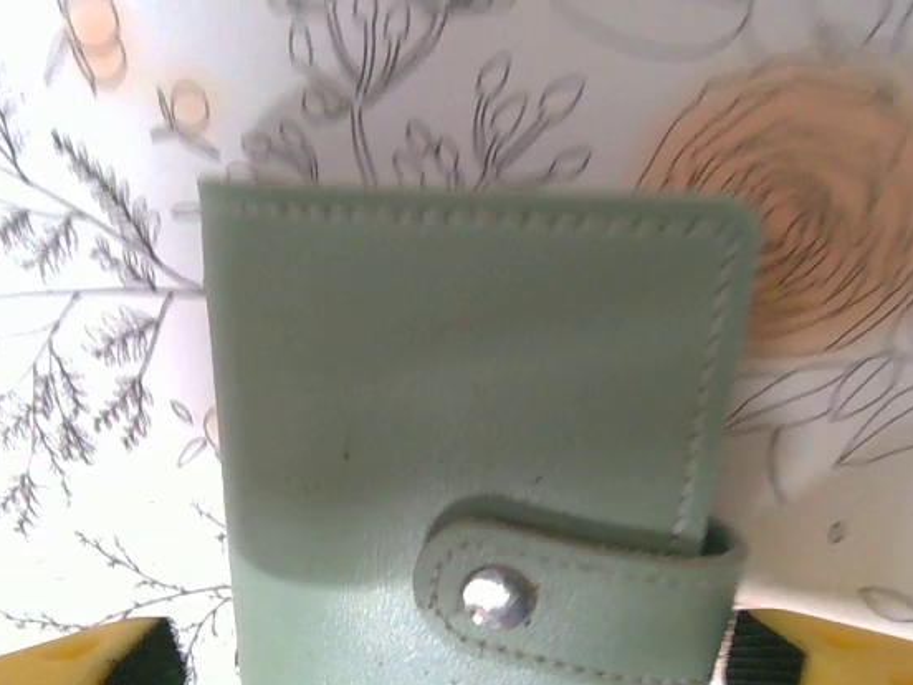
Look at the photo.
(1) vertical gripper-frame offset to the card holder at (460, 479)? Tell me briefly.
Solution: Roughly 0.026 metres up.
(2) the depth at the card holder? Answer in a sentence.
Solution: The depth is 0.086 metres.
